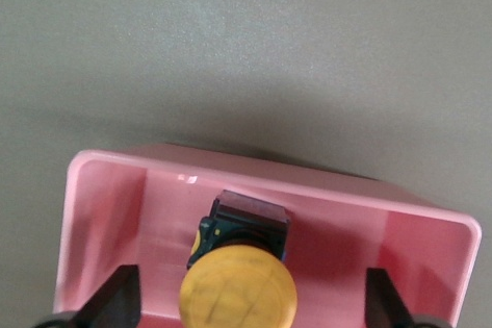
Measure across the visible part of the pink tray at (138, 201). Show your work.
True size: about 14.2 cm
Edges: (60, 254), (464, 295)
Size in the image = sqrt((464 - 60)^2 + (295 - 254)^2) = 406 px
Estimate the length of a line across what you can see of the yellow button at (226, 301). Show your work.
True size: about 3.7 cm
Edges: (180, 301), (296, 301)
Size in the image = 296 - 180 = 116 px
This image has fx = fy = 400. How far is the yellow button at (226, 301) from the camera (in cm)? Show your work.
Distance from the camera = focal length * true size / size in the image = 400 * 3.7 / 116 = 12.8 cm
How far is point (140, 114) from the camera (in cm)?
19.8
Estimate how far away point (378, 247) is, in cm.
21.2
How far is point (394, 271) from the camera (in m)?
0.194
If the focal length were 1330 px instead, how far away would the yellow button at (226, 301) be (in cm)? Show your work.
Distance from the camera = focal length * true size / size in the image = 1330 * 3.7 / 116 = 42.4 cm
